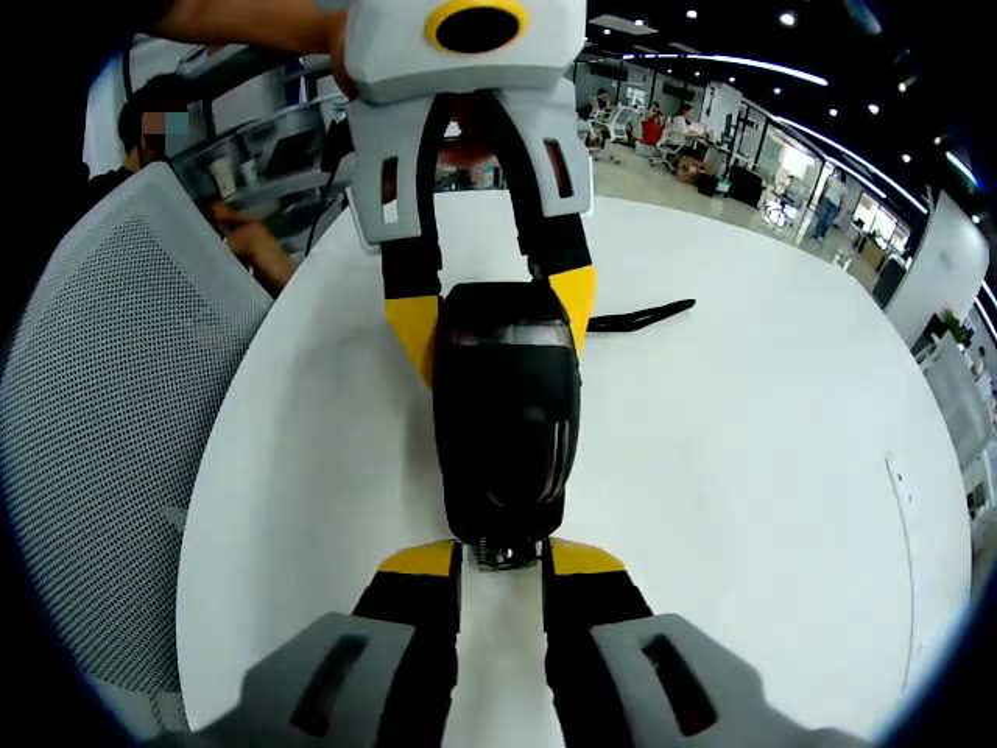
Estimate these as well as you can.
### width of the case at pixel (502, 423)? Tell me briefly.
The case at pixel (502, 423) has a width of 4.1 centimeters.

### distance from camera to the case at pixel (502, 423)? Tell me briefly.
The z-distance from the camera to the case at pixel (502, 423) is 8.8 centimeters.

